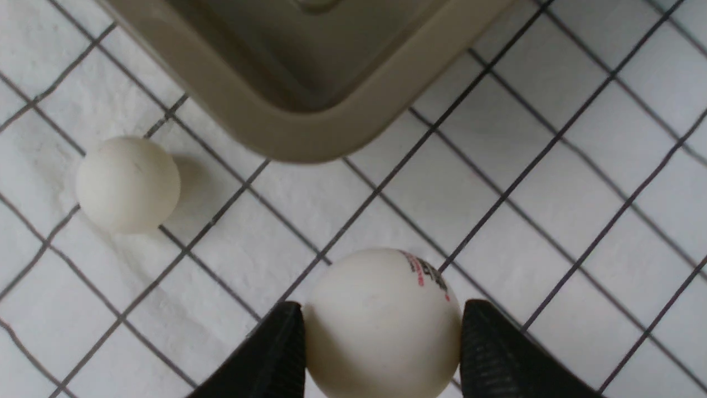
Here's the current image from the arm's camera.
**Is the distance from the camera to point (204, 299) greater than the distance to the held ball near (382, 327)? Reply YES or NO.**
YES.

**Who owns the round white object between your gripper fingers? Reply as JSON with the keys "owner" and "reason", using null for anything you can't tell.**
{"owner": null, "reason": "The photo doesn't show who owns it, so I can't tell."}

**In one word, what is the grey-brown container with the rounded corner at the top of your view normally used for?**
Storage

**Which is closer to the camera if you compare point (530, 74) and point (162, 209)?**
point (162, 209)

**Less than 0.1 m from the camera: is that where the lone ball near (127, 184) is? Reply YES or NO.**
NO.

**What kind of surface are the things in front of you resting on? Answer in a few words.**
White cloth with dark crisscrossing lines

